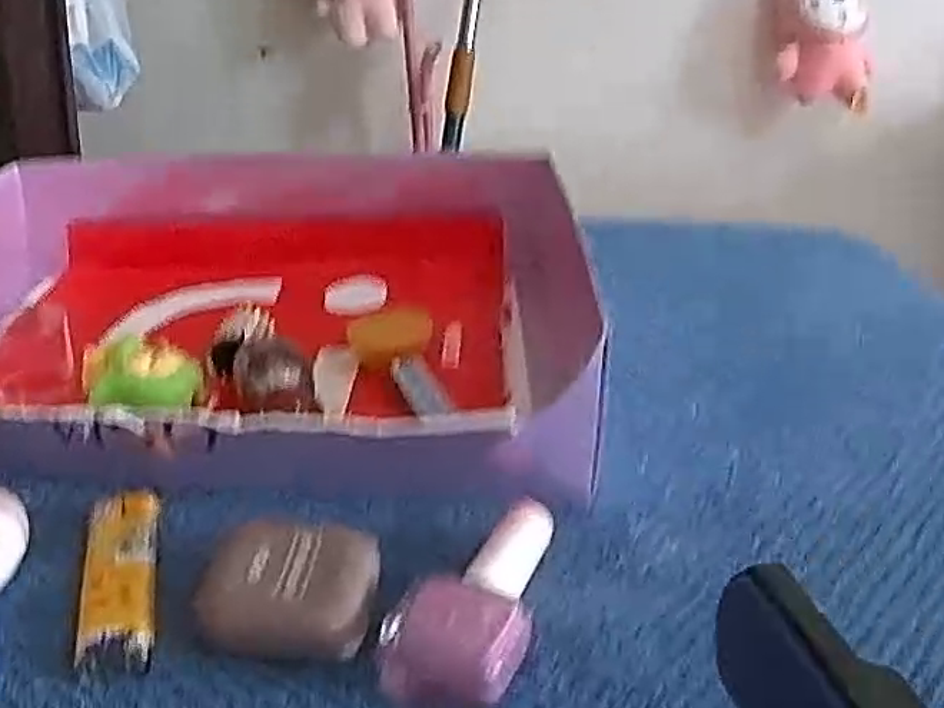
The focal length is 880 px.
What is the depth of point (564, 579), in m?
0.253
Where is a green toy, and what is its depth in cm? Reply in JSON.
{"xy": [142, 381], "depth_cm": 31.7}
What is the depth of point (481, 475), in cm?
27.8
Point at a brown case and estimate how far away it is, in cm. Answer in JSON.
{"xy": [288, 588], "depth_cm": 23.3}
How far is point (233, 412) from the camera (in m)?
0.347
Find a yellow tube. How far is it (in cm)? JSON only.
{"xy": [116, 581], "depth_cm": 24.7}
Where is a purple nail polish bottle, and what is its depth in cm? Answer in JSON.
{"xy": [462, 617], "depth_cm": 21.7}
